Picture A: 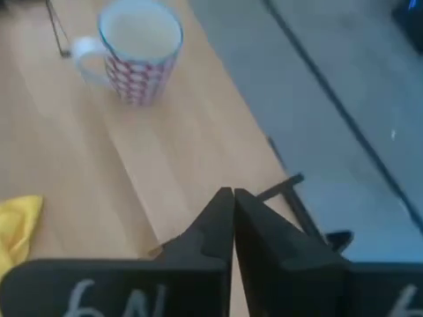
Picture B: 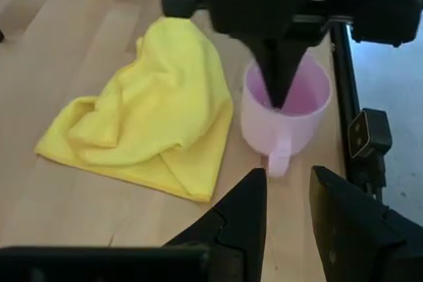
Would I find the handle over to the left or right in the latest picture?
right

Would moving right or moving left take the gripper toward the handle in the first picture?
left

